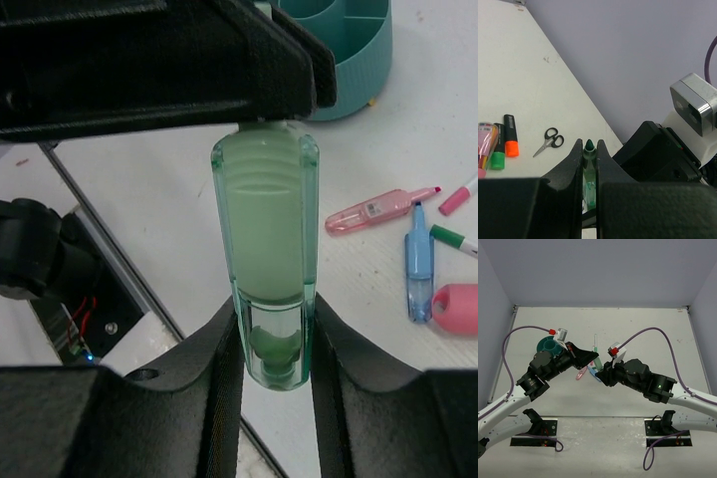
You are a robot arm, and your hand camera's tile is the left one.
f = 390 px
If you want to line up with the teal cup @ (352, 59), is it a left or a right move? The answer is right.
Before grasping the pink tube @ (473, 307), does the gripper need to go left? nope
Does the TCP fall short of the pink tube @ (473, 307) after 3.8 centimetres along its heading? yep
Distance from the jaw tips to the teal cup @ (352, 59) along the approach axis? 11.0 inches along the approach axis.
